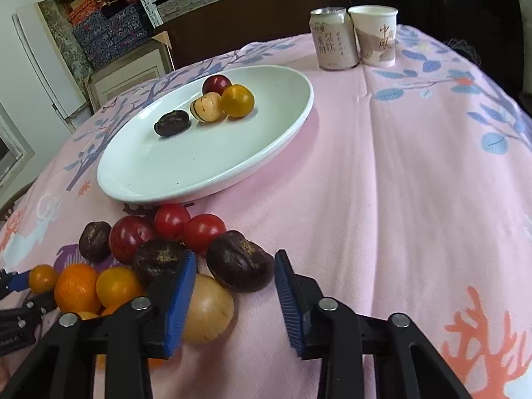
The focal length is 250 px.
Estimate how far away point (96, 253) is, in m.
0.20
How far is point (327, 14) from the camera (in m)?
0.26
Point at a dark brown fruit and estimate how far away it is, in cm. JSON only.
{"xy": [239, 266], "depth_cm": 12.5}
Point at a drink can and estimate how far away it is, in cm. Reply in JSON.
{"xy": [334, 39], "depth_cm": 27.5}
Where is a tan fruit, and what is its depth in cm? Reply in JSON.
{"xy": [208, 309], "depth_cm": 11.4}
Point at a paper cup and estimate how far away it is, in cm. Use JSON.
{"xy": [375, 35], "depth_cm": 24.4}
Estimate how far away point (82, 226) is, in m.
0.26
